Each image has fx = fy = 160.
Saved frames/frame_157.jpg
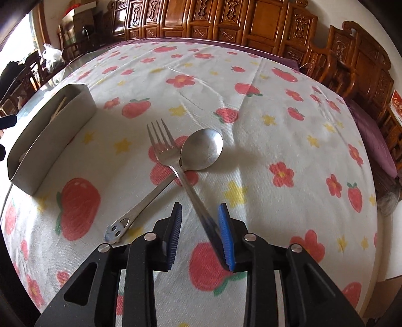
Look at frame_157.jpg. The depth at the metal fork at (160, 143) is 18.1 centimeters.
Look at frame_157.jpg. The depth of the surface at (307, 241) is 12.4 centimeters.
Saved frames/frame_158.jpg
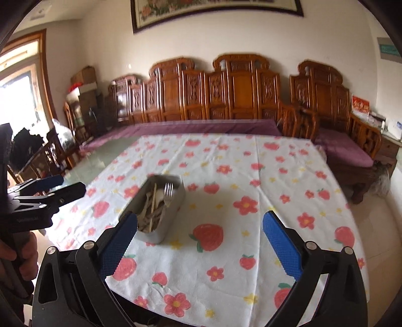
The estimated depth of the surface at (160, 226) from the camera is 32.7 centimeters.
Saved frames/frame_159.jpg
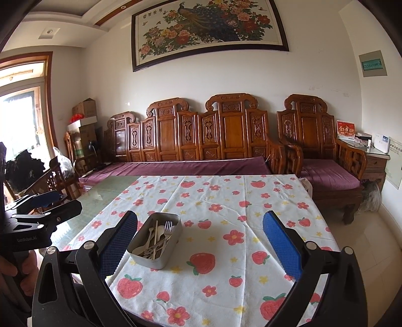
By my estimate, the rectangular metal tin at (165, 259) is 38.3 centimeters from the camera.
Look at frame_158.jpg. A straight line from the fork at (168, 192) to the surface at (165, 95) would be 132.9 centimeters long.
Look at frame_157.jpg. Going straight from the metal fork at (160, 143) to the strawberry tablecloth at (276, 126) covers 16.7 centimeters.
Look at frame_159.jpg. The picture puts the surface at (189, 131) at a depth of 157.4 centimeters.
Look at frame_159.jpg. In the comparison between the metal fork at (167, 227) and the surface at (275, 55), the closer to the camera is the metal fork at (167, 227).
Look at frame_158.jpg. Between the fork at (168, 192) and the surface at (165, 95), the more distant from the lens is the surface at (165, 95).
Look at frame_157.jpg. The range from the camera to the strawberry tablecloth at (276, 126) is 20.5 centimeters.
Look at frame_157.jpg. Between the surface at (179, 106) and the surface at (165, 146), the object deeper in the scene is the surface at (179, 106).
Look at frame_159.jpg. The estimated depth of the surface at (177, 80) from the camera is 148.8 centimeters.
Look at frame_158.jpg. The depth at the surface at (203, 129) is 120.4 centimeters.
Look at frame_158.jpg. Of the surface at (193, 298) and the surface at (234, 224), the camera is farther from the surface at (234, 224).
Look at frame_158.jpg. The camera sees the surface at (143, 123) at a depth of 162.9 centimeters.
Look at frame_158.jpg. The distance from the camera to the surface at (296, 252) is 6.4 centimeters.
